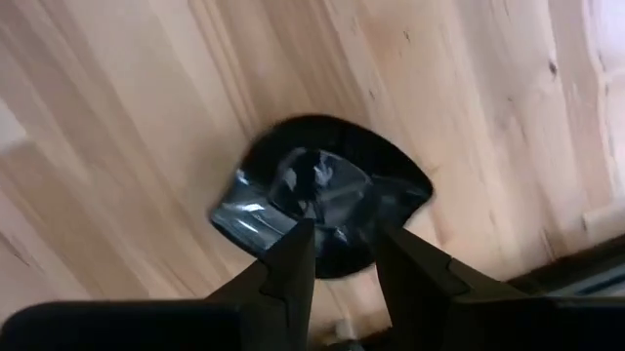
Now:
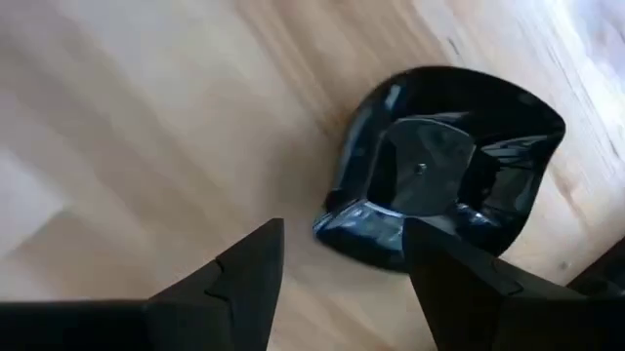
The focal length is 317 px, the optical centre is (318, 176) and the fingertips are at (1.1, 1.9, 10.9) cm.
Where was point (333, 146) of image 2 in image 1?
[248, 148]
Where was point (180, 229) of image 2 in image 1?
[117, 183]
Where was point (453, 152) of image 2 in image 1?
[349, 185]
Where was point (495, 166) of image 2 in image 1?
[377, 205]
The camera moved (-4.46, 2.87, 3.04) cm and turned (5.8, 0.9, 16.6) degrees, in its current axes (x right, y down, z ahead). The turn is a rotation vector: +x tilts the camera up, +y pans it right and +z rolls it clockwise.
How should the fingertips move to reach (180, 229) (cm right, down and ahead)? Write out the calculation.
Same point in image 1: (117, 183)
Lens distortion: small
Without the rotation = (117, 183) rotated by (-5.8, -0.9, -16.6) degrees = (122, 275)
Shift in x = 122 - 180 = -58 px
Pixels from centre = 122 - 318 = -196 px
Depth = (focal length · move right - pixels from centre · move ahead) / shift = (317 · (-4.46) - (-196) · 3.04) / (-58) = (-1413.82 - (-595.84)) / (-58) = -817.98 / (-58) = 14.1 cm
Right of the camera = (x - centre x) · depth / focal length = (180 - 318) · 14.1 / 317 = -6.1 cm
Down from the camera = (y - centre y) · depth / focal length = (229 - 176) · 14.1 / 317 = 2.4 cm
Offset = (right, down, depth) - fingertips = (-6.1, 2.4, 14.1) - (1.1, 1.9, 10.9) = (-7.2, 0.5, 3.2) cm
Between the fingers? no
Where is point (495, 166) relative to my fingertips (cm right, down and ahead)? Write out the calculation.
Same point in image 1: (377, 205)
Lens distortion: small
Without the rotation = (377, 205) rotated by (-5.8, -0.9, -16.6) degrees = (383, 220)
Shift in x = 383 - 495 = -112 px
Pixels from centre = 383 - 318 = 65 px
Depth = (focal length · move right - pixels from centre · move ahead) / shift = (317 · (-4.46) - 65 · 3.04) / (-112) = (-1413.82 - 197.6) / (-112) = -1611.42 / (-112) = 14.4 cm
Right of the camera = (x - centre x) · depth / focal length = (495 - 318) · 14.4 / 317 = 8.0 cm
Down from the camera = (y - centre y) · depth / focal length = (166 - 176) · 14.4 / 317 = -0.5 cm
Offset = (right, down, depth) - fingertips = (8.0, -0.5, 14.4) - (1.1, 1.9, 10.9) = (6.9, -2.4, 3.5) cm
Between the fingers? no
